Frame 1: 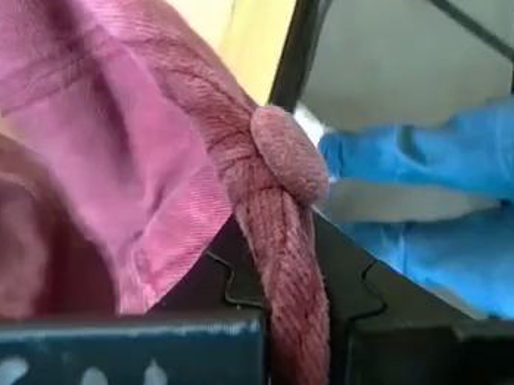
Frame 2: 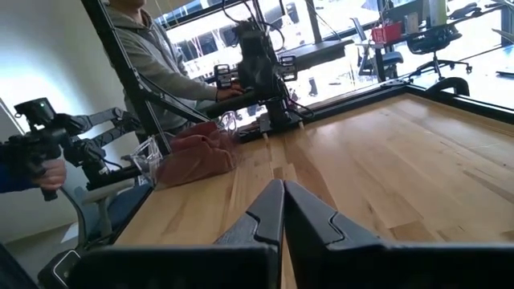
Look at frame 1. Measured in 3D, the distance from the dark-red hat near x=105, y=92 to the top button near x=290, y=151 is 7 cm.
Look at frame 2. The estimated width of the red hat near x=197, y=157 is 18 cm.
